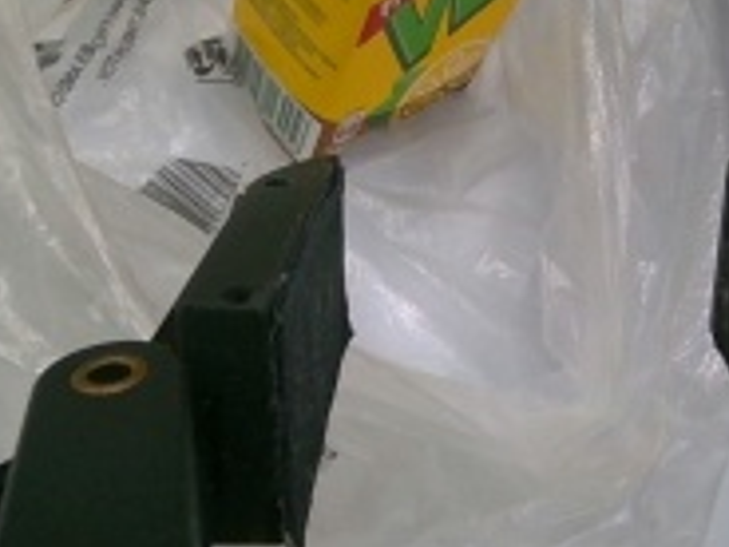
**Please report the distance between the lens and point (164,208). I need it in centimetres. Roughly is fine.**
22 centimetres or so.

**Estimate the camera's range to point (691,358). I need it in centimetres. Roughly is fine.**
Estimated at 24 centimetres.

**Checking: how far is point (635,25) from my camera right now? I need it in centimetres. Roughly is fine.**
Estimated at 24 centimetres.

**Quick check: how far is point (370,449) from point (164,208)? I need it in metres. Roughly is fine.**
Straight line: 0.08 metres.

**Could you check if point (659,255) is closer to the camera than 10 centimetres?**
no

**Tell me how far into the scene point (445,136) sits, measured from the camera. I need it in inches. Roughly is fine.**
Looks like 10 inches.

